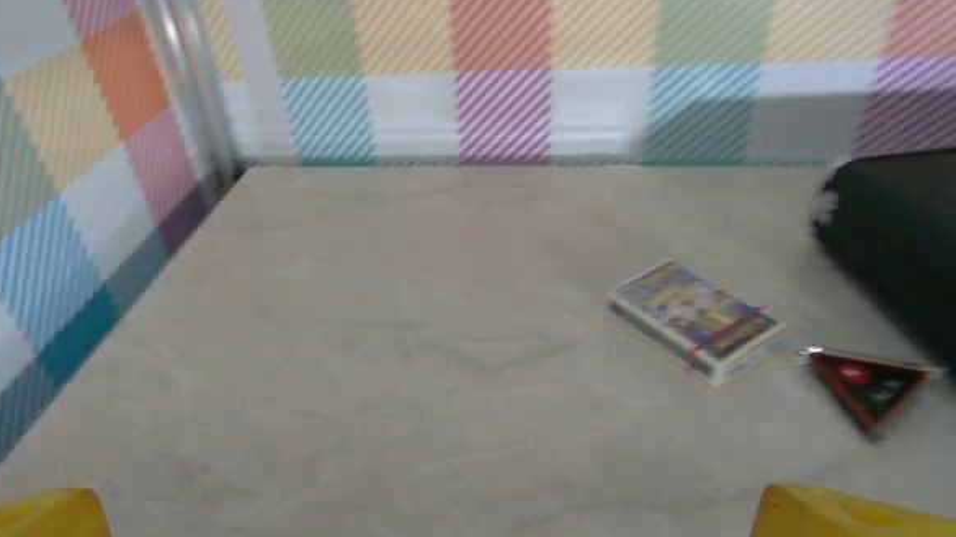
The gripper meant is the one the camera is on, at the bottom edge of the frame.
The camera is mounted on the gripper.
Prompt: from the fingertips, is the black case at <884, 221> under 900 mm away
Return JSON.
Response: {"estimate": true}

